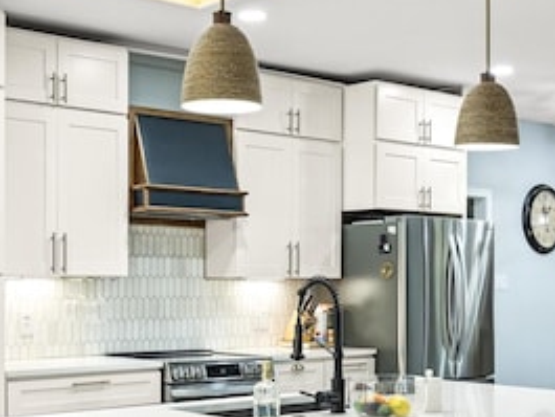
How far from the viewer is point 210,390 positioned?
5487mm

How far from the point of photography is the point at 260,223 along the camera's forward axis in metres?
6.31

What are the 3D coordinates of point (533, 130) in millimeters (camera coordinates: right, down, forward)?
(2158, -648, 8907)

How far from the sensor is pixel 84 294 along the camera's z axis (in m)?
5.80

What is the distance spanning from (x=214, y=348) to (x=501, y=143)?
3.18 meters

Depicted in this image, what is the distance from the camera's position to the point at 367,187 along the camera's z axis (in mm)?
6644

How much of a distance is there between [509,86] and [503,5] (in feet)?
7.03

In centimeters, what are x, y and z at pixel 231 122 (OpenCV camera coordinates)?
(-27, -50, 617)

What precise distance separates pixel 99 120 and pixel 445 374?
8.61 feet

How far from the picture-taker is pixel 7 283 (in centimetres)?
552

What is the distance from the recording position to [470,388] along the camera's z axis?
13.2ft

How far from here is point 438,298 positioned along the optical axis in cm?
644

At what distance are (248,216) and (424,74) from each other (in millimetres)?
1578

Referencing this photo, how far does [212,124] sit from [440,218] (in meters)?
1.60

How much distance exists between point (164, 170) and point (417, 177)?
76.1 inches

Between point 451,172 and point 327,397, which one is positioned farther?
point 451,172

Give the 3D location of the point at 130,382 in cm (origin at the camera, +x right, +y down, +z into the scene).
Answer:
(-74, 88, 527)

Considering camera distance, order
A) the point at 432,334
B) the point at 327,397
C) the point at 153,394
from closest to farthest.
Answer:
1. the point at 327,397
2. the point at 153,394
3. the point at 432,334

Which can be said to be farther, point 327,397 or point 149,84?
point 149,84

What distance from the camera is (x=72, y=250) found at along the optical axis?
5.44 meters

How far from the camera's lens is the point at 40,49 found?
17.6ft

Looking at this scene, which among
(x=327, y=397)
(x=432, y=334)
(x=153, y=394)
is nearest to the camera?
(x=327, y=397)
